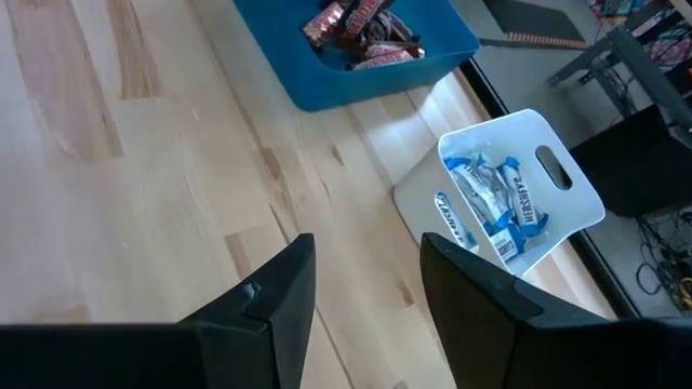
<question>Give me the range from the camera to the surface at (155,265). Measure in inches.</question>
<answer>9.1in</answer>
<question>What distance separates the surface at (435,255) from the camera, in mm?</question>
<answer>95mm</answer>
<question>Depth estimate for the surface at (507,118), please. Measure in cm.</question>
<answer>36.3cm</answer>
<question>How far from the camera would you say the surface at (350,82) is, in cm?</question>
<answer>32.6cm</answer>
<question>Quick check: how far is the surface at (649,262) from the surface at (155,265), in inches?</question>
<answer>113.3in</answer>
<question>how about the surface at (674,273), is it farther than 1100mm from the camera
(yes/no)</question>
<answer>yes</answer>
